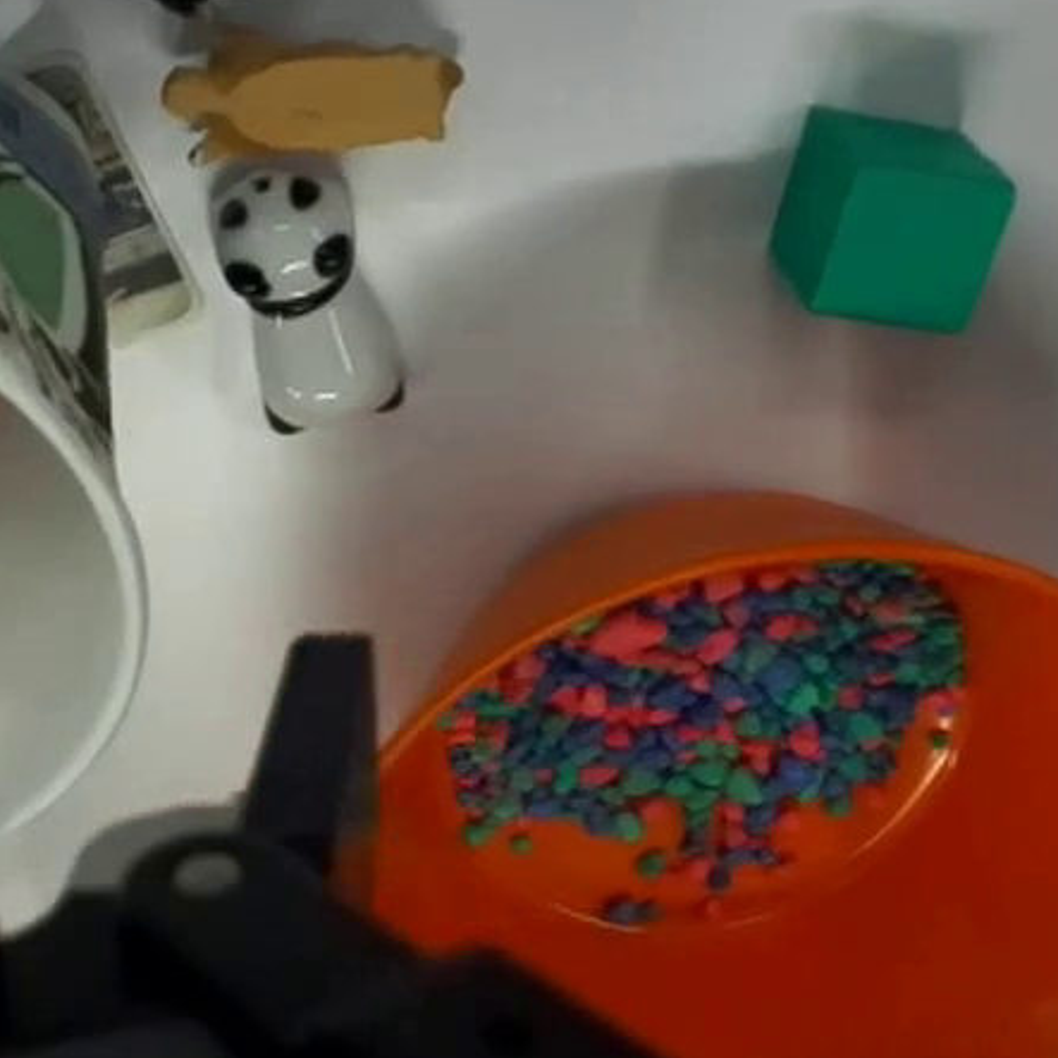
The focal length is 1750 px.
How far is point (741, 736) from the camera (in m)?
0.396
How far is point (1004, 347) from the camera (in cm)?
35.5
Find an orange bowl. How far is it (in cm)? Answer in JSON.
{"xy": [963, 937], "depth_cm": 39.6}
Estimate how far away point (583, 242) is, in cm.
33.0
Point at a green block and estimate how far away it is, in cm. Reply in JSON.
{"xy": [901, 197], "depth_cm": 30.1}
